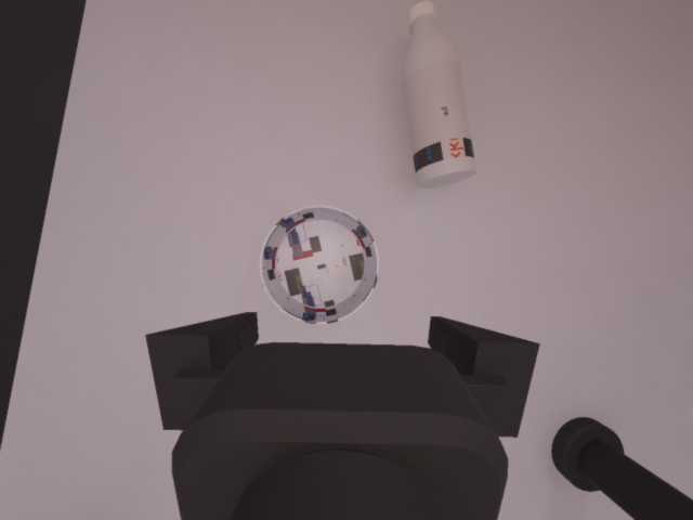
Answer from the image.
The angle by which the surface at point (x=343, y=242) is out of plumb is 90°.
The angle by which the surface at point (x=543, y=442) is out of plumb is 90°.
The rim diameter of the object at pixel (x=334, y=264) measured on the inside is 5 inches.
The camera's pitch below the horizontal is 85°.
